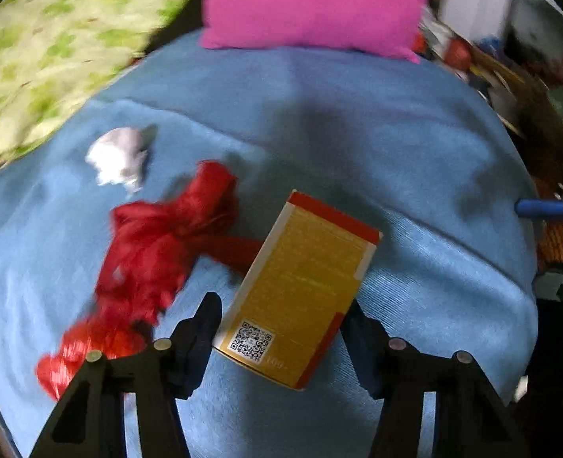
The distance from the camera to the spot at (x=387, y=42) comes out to 27.6 cm.
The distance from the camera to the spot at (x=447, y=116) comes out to 23.9 cm.
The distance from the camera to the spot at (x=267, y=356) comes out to 8.9 cm.
